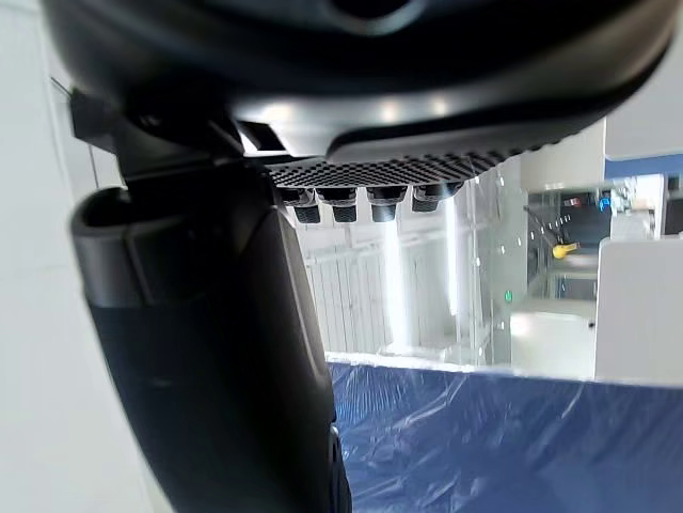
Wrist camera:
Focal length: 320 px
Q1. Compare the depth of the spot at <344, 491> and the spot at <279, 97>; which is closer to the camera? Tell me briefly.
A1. the spot at <279, 97>

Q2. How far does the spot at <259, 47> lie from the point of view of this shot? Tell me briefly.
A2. Roughly 4.5 centimetres from the viewpoint.

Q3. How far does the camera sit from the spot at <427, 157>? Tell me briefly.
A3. Roughly 7.7 centimetres.

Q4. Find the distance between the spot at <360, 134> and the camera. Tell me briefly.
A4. 6.3 centimetres.

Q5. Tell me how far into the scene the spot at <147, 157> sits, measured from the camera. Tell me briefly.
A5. About 5.1 centimetres.

